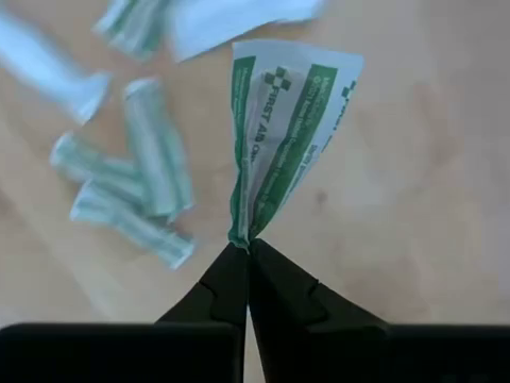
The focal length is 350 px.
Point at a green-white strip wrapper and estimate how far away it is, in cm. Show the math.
Position in the image: (99, 207)
Opposite edges: (78, 197), (191, 253)
Size in pixels = sqrt((191 - 78)^2 + (253 - 197)^2) = 126 px
Physical size ≈ 8.9 cm
Depth = focal length * physical size / size in pixels = 350 * 8.9 / 126 = 24.7 cm
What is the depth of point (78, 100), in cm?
21.2
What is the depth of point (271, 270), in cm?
8.1
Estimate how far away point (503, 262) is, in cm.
22.2
